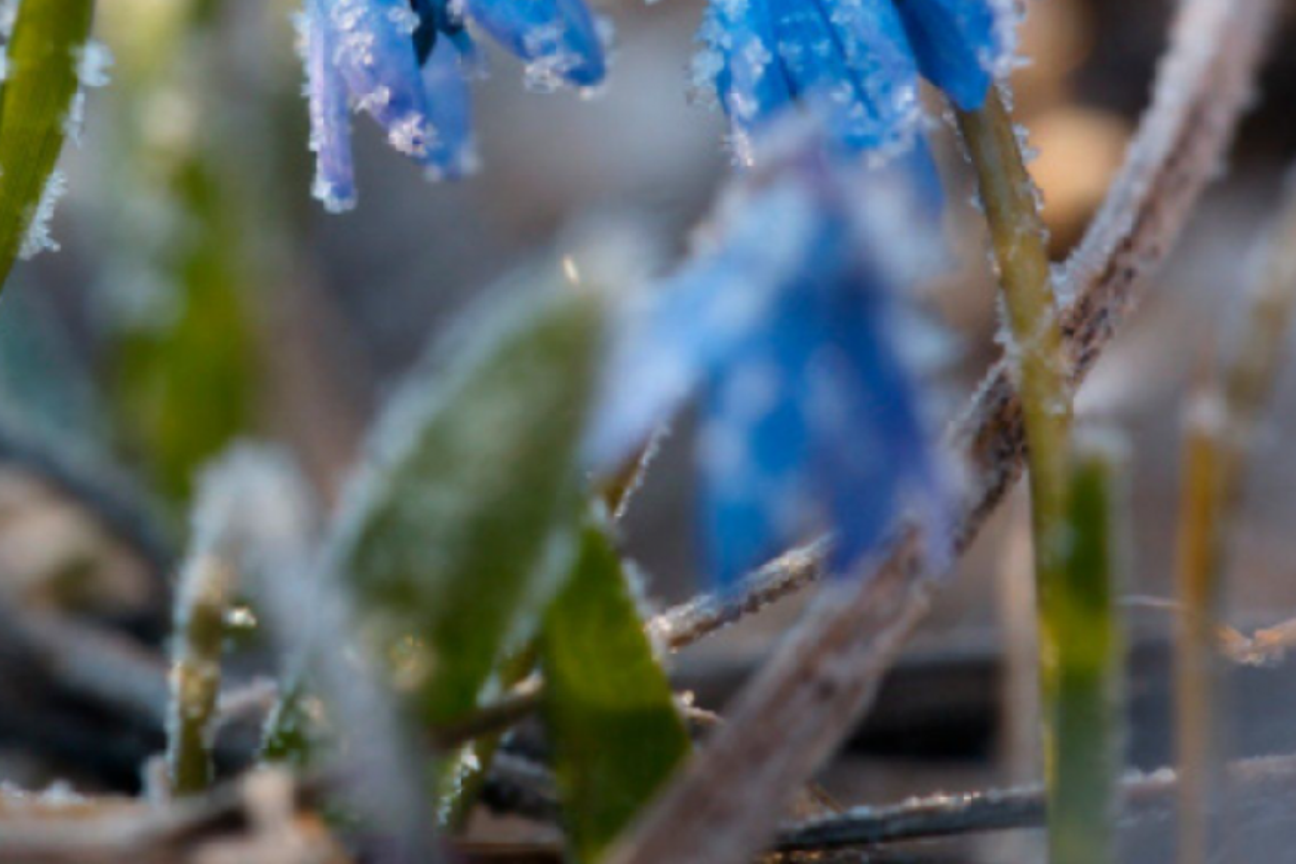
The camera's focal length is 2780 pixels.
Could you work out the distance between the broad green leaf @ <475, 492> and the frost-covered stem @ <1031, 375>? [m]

0.022 m

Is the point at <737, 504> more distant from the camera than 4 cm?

yep

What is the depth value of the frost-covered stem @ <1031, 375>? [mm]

92 mm

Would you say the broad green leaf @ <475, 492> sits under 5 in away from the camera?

yep

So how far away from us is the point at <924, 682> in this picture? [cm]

12.5 cm

